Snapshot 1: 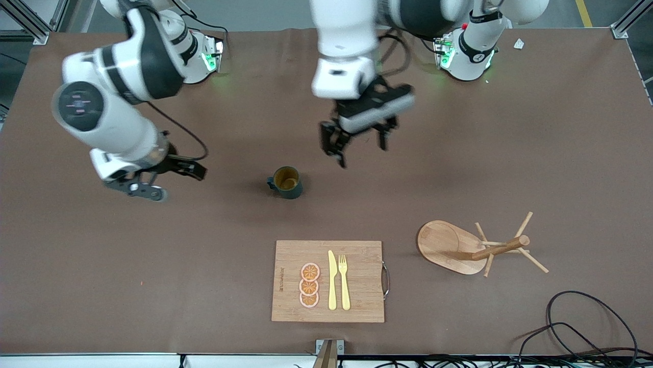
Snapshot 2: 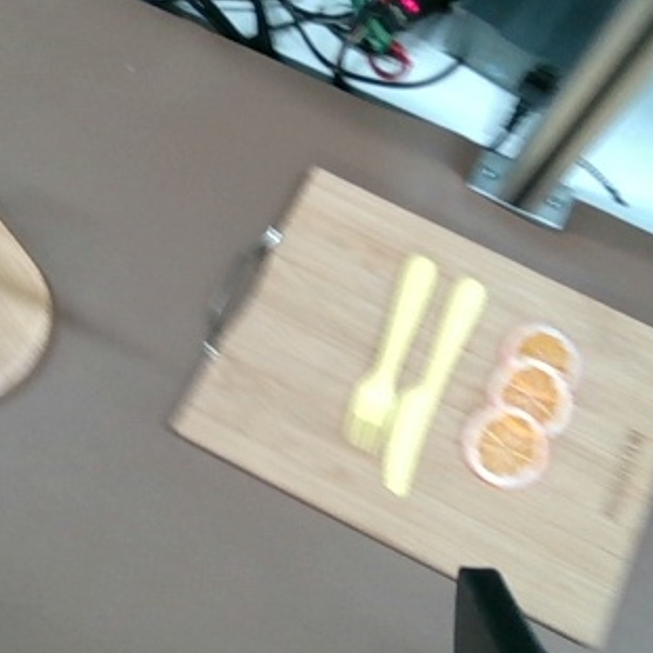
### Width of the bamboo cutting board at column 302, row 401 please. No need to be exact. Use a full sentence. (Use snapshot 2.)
The physical width of the bamboo cutting board at column 302, row 401 comes out to 33 centimetres.

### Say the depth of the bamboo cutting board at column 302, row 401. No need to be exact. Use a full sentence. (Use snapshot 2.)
The distance from the camera to the bamboo cutting board at column 302, row 401 is 59 centimetres.

